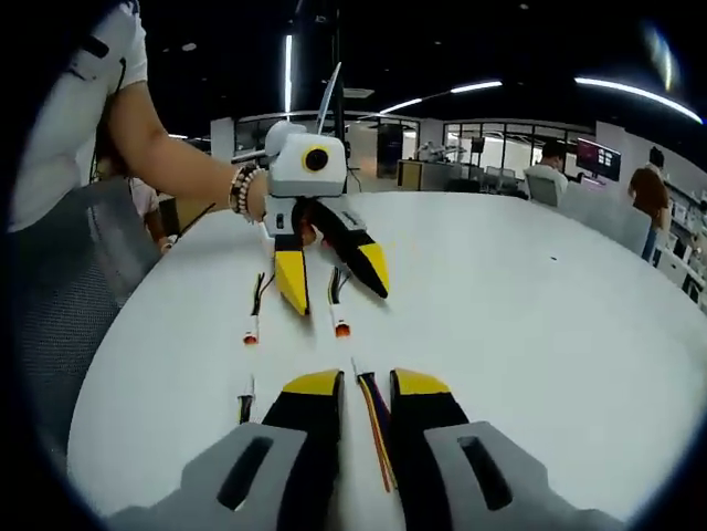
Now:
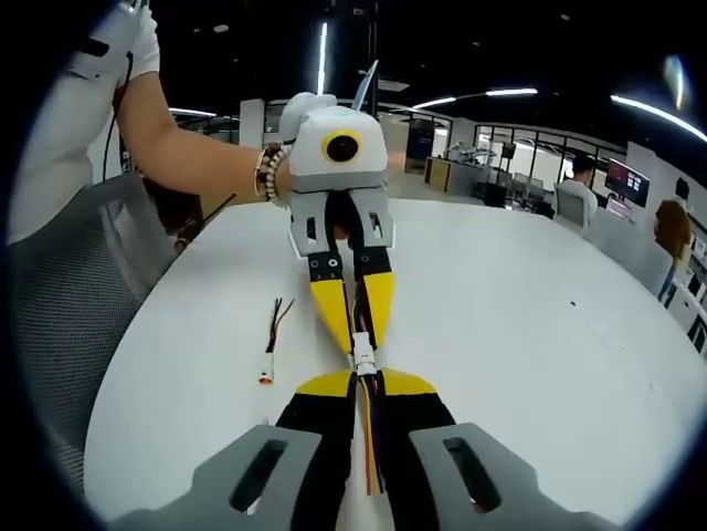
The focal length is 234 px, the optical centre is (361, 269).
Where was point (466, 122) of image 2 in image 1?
[434, 121]
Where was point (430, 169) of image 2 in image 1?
[402, 172]
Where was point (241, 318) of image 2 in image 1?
[225, 292]
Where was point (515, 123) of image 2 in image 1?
[482, 117]
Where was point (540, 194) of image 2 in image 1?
[513, 183]
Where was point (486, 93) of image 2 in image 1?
[451, 91]
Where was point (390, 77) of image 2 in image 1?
[355, 85]
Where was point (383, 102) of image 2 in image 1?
[350, 110]
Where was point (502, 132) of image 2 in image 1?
[470, 128]
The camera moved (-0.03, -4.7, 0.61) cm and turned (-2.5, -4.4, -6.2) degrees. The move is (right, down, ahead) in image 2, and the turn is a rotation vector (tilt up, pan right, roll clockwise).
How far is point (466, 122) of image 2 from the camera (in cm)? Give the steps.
Same point in image 1: (434, 121)
Lens distortion: too large to triangulate
Estimated depth ≈ 504.2 cm
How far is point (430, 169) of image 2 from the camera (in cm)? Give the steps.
Same point in image 1: (402, 172)
Lens distortion: too large to triangulate
Estimated depth ≈ 482.0 cm
